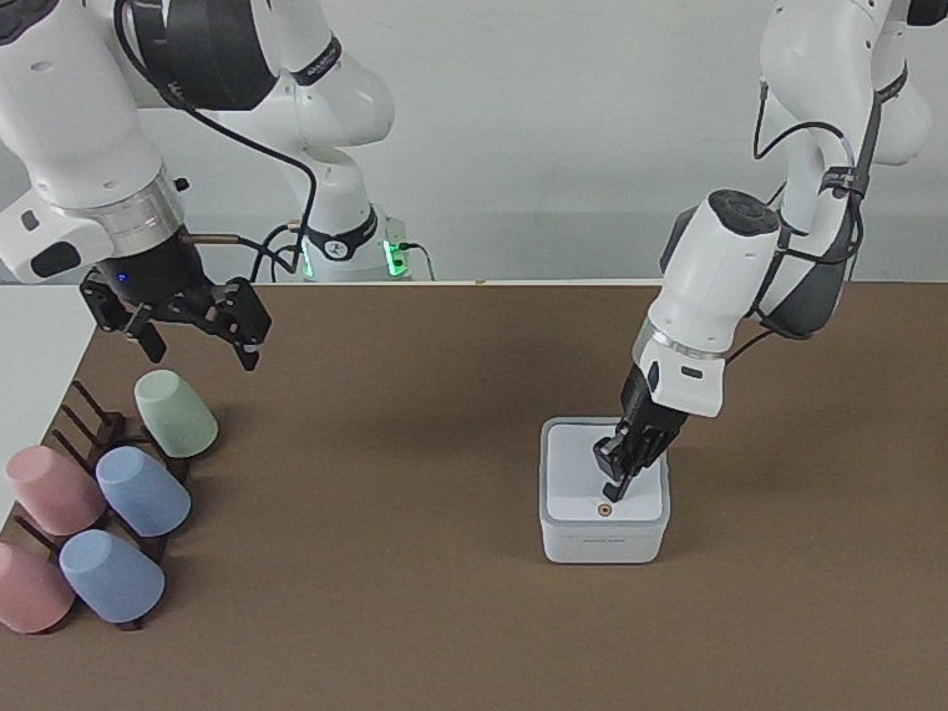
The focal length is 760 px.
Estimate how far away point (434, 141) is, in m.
1.725
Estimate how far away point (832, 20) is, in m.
0.730
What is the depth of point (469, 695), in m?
0.860
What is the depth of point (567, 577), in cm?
94.5
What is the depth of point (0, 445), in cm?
103.7
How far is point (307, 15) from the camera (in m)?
0.993
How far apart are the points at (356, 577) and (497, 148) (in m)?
1.161
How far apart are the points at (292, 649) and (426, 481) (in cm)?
26.4
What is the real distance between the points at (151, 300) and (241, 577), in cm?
43.0
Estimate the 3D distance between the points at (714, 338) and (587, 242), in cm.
133.2
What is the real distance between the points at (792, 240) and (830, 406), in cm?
41.0
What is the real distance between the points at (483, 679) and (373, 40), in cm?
129.8
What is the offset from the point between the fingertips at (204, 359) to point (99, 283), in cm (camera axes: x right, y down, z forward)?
-4.9, -5.7, -8.4
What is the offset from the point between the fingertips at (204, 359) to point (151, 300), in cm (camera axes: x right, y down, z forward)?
1.5, -3.6, -11.8
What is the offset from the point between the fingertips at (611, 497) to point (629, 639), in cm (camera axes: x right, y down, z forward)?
2.3, 17.0, 2.7
